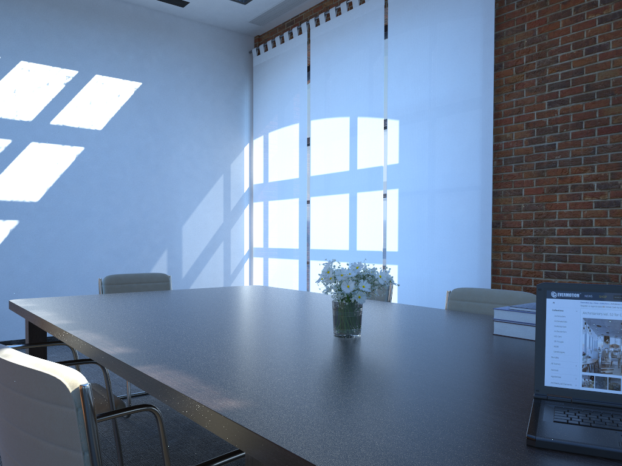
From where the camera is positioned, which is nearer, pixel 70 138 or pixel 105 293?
pixel 105 293

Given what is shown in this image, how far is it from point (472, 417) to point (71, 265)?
229 inches

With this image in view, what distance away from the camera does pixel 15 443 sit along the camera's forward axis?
4.19 feet

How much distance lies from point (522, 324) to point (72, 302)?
248 centimetres

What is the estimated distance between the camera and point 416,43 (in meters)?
5.11

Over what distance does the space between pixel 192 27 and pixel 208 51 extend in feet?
1.16

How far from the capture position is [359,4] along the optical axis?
18.8ft

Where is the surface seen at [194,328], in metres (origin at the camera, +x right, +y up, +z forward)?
(-0.49, -0.31, 2.27)

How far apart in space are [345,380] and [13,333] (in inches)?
214

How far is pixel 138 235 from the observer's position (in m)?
6.56

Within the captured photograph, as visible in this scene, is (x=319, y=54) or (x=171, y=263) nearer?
(x=319, y=54)

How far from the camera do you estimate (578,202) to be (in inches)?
158

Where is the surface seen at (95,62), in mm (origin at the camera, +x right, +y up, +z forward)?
(-2484, 2221, 6210)

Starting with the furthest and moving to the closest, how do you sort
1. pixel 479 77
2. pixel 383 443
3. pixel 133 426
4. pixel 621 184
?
pixel 479 77 → pixel 621 184 → pixel 133 426 → pixel 383 443

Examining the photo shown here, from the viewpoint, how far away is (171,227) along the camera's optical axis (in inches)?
269

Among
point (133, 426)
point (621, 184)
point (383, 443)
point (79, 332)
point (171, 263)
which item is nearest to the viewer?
point (383, 443)

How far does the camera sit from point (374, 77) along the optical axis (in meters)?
5.55

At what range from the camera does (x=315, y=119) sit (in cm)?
633

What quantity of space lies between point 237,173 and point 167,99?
1.32 m

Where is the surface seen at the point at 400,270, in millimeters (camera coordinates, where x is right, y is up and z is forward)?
(884, -157, 5312)

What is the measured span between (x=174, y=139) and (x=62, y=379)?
6.10 m

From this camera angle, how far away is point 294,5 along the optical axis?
6.46 metres

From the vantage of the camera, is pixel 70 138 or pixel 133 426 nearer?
pixel 133 426
